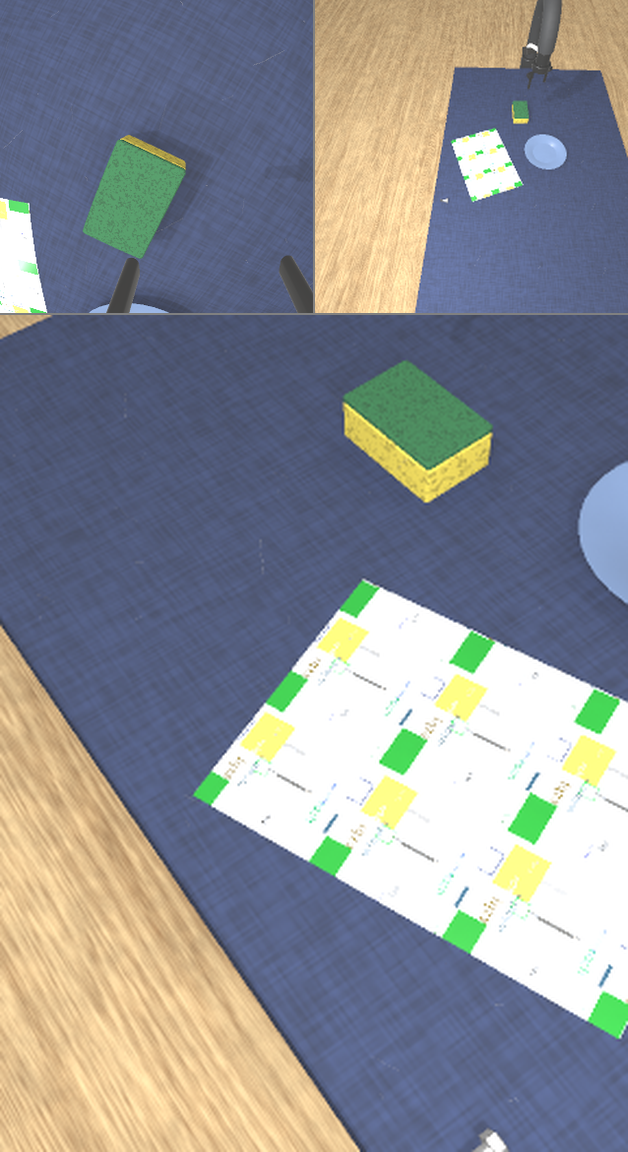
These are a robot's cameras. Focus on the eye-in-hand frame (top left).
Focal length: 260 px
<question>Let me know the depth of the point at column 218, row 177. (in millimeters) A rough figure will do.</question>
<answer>About 258 millimeters from the camera.</answer>
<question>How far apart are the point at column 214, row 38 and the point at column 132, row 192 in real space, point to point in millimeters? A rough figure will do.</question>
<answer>That's roughly 167 millimeters.</answer>
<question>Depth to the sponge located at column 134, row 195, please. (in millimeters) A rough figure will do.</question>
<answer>Somewhere near 228 millimeters.</answer>
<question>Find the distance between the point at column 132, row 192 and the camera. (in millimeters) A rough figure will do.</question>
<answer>The camera is 228 millimeters from the point at column 132, row 192.</answer>
